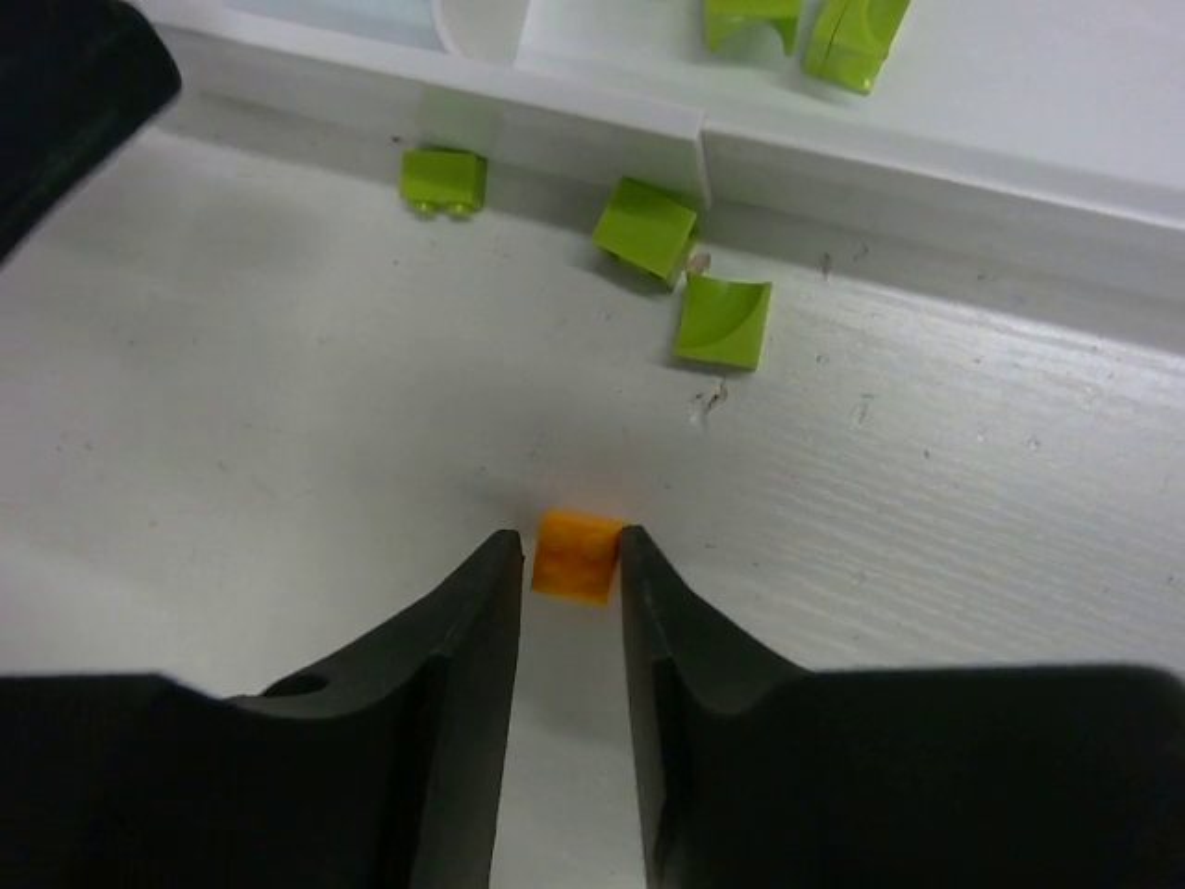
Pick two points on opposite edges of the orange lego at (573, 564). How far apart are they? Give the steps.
Actual size ≈ 1.7 cm
Opposite edges: (567, 596), (585, 513)
Size in pixels = √((585 − 567)² + (596 − 513)²) = 85 px
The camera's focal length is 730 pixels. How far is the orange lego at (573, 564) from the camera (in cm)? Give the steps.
Depth = focal length × actual size / size in pixels = 730 × 1.7 / 85 = 14.6 cm
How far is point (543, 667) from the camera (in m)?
0.159
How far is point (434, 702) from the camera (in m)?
0.073
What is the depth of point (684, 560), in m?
0.151
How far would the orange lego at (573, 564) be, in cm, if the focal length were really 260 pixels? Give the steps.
Depth = focal length × actual size / size in pixels = 260 × 1.7 / 85 = 5.2 cm
